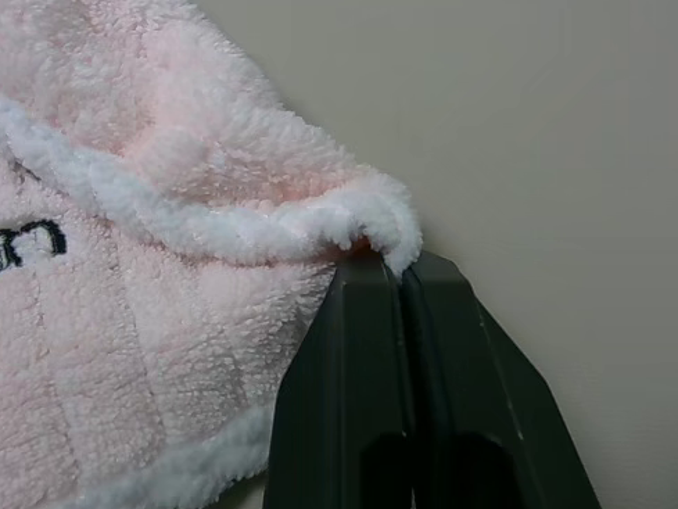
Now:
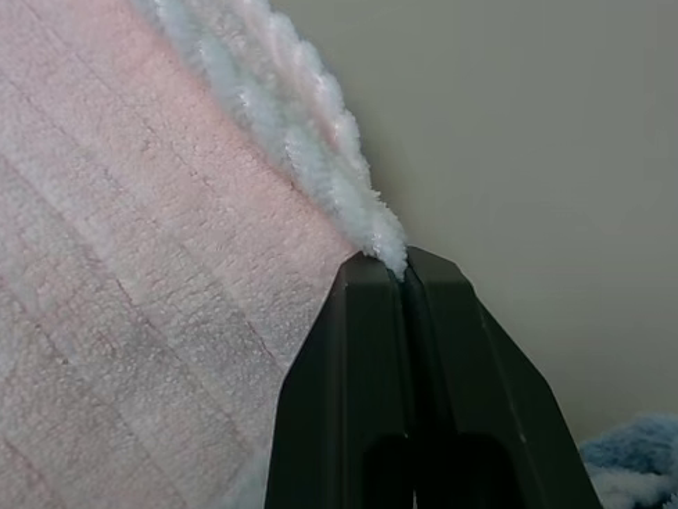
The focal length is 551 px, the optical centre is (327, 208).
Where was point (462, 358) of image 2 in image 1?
on the gripper
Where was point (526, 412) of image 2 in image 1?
on the gripper
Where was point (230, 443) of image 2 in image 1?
moved
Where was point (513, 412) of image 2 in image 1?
on the gripper
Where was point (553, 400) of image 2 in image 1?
on the gripper
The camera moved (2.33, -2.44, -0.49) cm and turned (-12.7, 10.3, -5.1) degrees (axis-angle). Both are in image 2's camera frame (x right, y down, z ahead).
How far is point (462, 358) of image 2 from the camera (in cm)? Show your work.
Match in image 1: it moves with the camera, so can't triangulate
Estimated depth ~ 6.6 cm
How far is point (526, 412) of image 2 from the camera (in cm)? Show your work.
Match in image 1: it moves with the camera, so can't triangulate
Estimated depth ~ 6.2 cm
